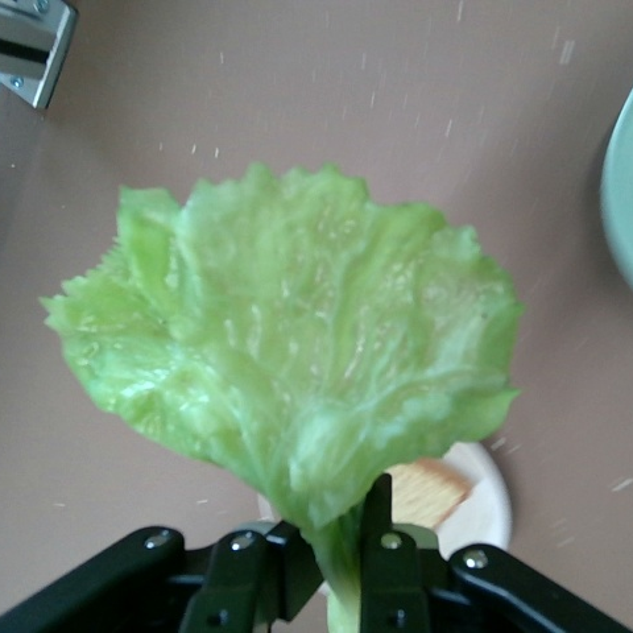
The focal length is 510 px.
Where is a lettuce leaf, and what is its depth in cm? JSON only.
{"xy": [305, 335], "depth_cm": 12.1}
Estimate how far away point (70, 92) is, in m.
0.392
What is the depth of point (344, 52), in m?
0.340
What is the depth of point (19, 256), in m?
0.446
